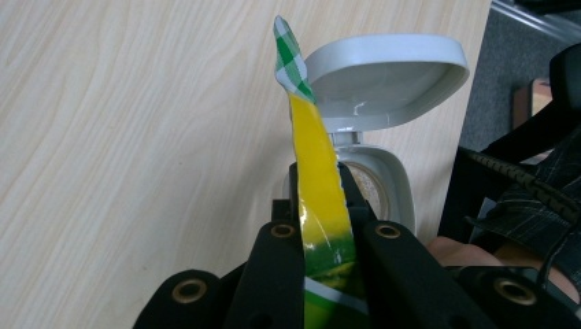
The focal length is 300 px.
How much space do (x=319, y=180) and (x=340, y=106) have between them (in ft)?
0.312

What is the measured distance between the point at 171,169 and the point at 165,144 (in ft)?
0.078

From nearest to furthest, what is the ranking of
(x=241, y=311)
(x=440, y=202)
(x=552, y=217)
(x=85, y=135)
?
(x=241, y=311) < (x=552, y=217) < (x=85, y=135) < (x=440, y=202)

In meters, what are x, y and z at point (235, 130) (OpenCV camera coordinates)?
(-0.050, -0.031, 0.277)

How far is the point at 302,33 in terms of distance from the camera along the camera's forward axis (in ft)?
0.998

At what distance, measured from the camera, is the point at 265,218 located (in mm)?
266

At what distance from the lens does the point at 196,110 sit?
0.276 meters

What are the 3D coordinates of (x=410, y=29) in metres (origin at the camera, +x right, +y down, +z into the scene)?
(0.133, -0.147, 0.323)

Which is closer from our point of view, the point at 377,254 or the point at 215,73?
the point at 377,254

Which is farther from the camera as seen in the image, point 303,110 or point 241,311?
point 303,110

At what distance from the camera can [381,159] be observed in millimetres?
187

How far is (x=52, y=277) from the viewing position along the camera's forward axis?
238 mm

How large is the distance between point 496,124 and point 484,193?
919 millimetres

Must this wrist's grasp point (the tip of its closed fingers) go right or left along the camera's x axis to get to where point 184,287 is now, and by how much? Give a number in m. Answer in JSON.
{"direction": "left", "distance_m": 0.032}

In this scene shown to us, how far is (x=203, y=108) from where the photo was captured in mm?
277

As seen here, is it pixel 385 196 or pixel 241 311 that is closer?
pixel 241 311

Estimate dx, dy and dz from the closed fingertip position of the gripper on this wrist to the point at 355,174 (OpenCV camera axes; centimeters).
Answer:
(3.2, 0.0, 8.0)

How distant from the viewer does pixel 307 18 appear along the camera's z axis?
1.011ft

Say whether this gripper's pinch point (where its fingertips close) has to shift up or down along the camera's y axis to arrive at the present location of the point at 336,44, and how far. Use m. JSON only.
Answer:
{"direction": "up", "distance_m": 0.050}

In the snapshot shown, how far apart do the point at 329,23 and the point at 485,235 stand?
264 mm

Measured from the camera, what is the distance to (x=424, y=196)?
29.3 cm

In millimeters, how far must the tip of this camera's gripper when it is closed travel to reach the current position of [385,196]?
96

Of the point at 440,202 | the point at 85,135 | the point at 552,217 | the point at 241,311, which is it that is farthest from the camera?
the point at 440,202

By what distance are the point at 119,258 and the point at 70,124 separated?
0.126 meters

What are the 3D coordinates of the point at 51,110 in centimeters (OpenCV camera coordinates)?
(-21.0, -4.7, 26.0)

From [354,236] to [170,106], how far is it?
0.245 meters

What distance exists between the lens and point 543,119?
415 mm
